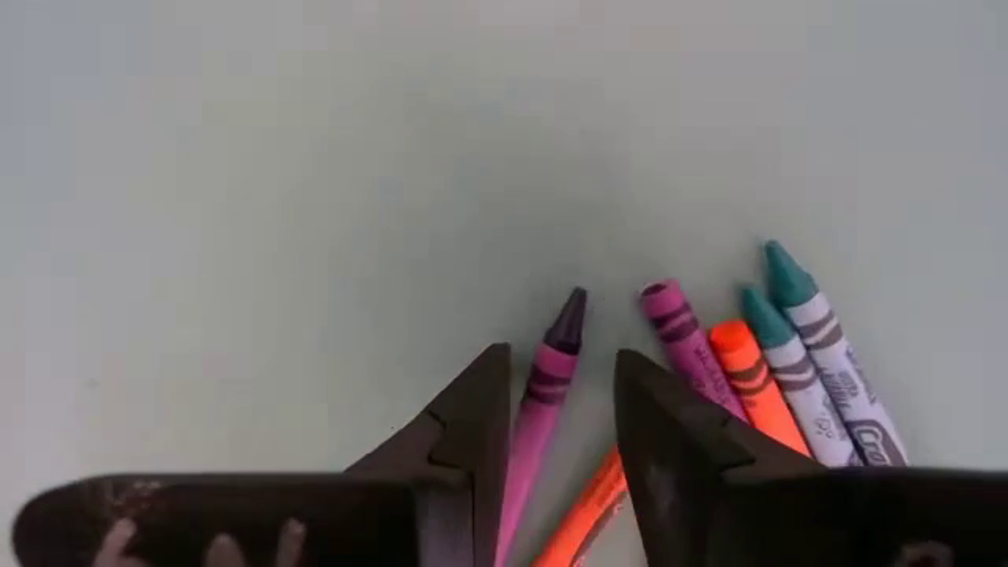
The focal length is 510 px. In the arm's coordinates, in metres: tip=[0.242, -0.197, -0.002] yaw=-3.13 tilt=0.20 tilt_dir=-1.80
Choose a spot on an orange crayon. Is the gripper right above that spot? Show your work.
Orange crayon: at (586, 507)
Where the gripper would land: (561, 371)
Gap right in the image ≈ 0.007 m
Gap up in the image ≈ -0.030 m
Image right, in the arm's axes = (cos(yaw), sin(yaw)) = (cos(-3.13), sin(-3.13)) = (-1.000, -0.012)
Image up, in the arm's axes = (-sin(yaw), cos(yaw)) = (0.012, -1.000)
Move = gap right * image right + gap up * image up = 0.007 * (-1.000, -0.012) + (-0.030) * (0.012, -1.000) = (-0.007, 0.030) m
Goal = tip + move = (0.242, -0.197) + (-0.007, 0.030) = (0.235, -0.167) m
Length of the move = sqrt((-0.007)^2 + 0.030^2) = 0.031 m
Lined up (within 0.02 m)? 0.031 >= 0.02, so no
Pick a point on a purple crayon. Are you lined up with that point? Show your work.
Purple crayon: at (544, 411)
Where the gripper would land: (561, 371)
Gap right in the image ≈ -0.004 m
Gap up in the image ≈ -0.007 m
Image right, in the arm's axes = (cos(yaw), sin(yaw)) = (cos(-3.13), sin(-3.13)) = (-1.000, -0.012)
Image up, in the arm's axes = (-sin(yaw), cos(yaw)) = (0.012, -1.000)
Move = gap right * image right + gap up * image up = -0.004 * (-1.000, -0.012) + (-0.007) * (0.012, -1.000) = (0.004, 0.007) m
Goal = tip + move = (0.242, -0.197) + (0.004, 0.007) = (0.246, -0.190) m
Length of the move = sqrt(0.004^2 + 0.007^2) = 0.008 m
Lined up (within 0.02 m)? 0.008 < 0.02, so yes
